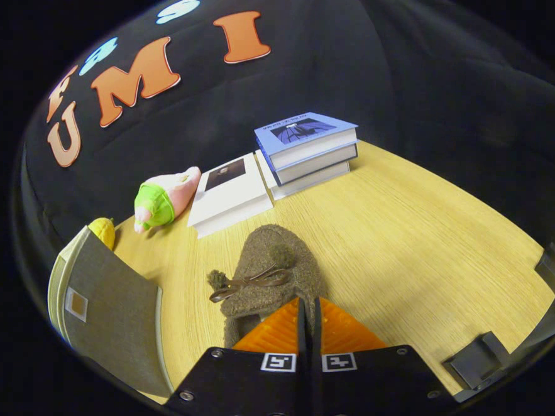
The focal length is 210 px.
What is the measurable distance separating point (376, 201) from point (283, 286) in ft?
0.729

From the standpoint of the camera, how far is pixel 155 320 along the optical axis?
223mm

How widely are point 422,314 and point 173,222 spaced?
19.99 inches

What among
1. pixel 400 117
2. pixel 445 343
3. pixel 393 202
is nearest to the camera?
pixel 445 343

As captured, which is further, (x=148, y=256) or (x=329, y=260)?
(x=148, y=256)

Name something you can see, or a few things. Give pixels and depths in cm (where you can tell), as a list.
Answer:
- brown fuzzy shoe (273, 272): 16.5 cm
- storage box (104, 310)
- white book (229, 197): 38.3 cm
- wooden table (424, 244): 20.0 cm

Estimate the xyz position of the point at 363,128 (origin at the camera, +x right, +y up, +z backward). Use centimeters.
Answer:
(32.3, 36.3, -70.0)

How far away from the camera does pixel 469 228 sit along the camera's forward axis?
18.4 centimetres

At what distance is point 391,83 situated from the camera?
1.853 ft

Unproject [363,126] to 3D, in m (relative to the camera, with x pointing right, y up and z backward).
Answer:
(0.322, 0.371, -0.696)

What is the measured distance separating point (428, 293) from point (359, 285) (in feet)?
0.254

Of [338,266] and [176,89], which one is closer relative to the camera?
[338,266]

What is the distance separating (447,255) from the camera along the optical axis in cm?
17.3

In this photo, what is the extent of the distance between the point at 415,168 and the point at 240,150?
1.872ft

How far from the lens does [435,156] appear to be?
0.617m

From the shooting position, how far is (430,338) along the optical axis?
0.110 m

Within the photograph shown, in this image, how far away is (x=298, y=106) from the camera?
65.7cm

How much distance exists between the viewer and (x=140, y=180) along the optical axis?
66.3 centimetres
